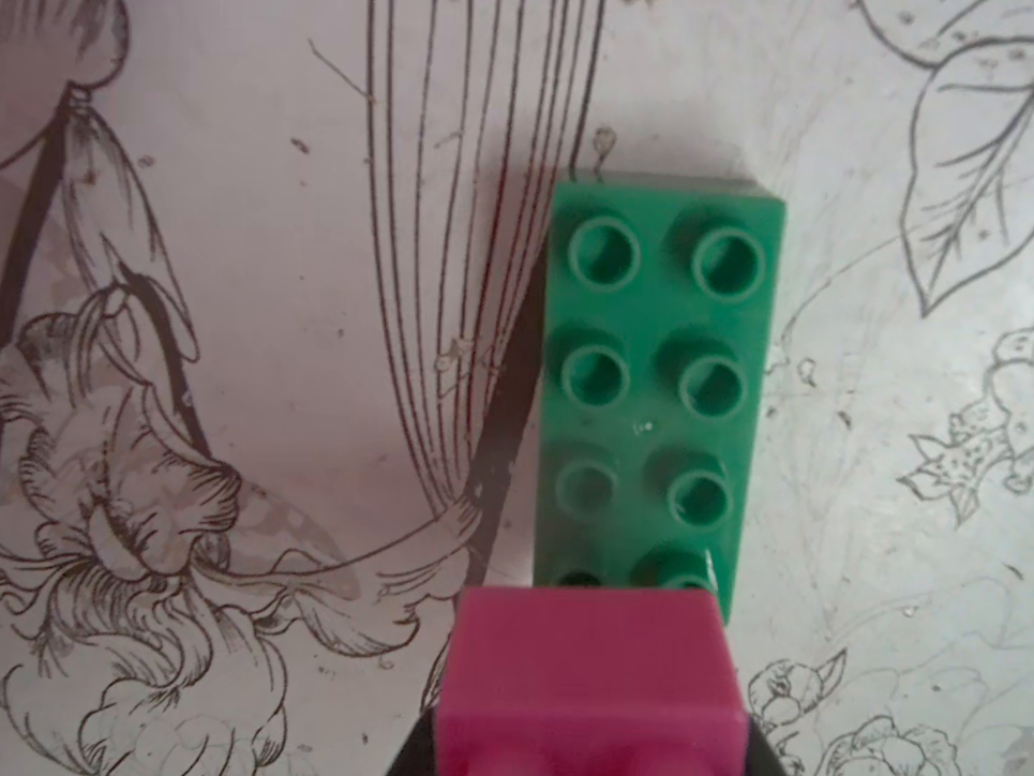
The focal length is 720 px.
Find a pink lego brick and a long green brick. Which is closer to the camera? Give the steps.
Pink lego brick: pixel (587, 681), depth ≈ 7.5 cm
Long green brick: pixel (650, 394), depth ≈ 10.2 cm
Depths: 7.5 < 10.2
Closer to the camera: pink lego brick
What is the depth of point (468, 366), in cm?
12.5
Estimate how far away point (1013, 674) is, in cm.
13.6
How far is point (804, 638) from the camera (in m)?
0.136
